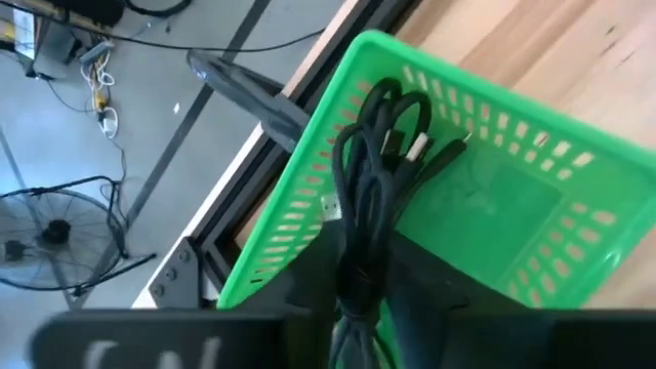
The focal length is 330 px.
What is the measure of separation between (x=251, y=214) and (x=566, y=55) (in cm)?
19.3

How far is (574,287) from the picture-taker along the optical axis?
0.101m

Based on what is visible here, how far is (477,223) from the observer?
0.162 m

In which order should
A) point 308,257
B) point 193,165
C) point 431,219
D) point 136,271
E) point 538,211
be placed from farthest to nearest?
point 136,271, point 193,165, point 431,219, point 538,211, point 308,257

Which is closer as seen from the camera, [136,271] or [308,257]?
[308,257]

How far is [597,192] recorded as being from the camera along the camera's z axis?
0.386 ft

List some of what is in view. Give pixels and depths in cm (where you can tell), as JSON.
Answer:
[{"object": "green basket", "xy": [514, 205], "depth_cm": 15.4}, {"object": "black USB cable", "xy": [371, 163]}]

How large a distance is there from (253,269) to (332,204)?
0.053 m

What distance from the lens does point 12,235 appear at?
4.827 feet

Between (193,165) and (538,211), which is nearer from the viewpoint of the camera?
(538,211)

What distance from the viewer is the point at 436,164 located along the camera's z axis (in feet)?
0.528

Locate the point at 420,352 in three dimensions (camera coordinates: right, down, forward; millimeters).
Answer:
(20, 36, 73)

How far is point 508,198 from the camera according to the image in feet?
0.510

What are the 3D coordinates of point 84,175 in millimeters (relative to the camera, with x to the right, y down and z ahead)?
(-1499, -71, 2000)

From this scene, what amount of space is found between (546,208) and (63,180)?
2.715 metres

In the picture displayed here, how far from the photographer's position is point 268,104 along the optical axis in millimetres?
188

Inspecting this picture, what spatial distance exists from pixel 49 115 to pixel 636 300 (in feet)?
9.684

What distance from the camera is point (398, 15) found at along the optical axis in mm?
178
